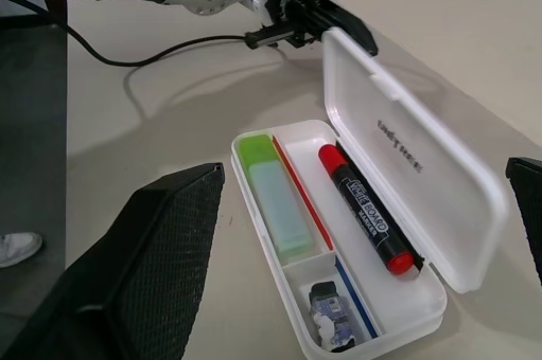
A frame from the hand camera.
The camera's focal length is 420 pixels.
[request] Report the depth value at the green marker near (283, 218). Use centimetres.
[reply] The green marker near (283, 218) is at a depth of 29.7 centimetres.
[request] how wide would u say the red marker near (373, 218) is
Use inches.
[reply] The real-world width of the red marker near (373, 218) is close to 0.8 inches.
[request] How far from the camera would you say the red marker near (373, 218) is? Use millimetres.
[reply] The distance between the lens and the red marker near (373, 218) is 284 millimetres.
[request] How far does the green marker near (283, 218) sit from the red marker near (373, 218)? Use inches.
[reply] The segment joining the red marker near (373, 218) and the green marker near (283, 218) has a length of 2.5 inches.
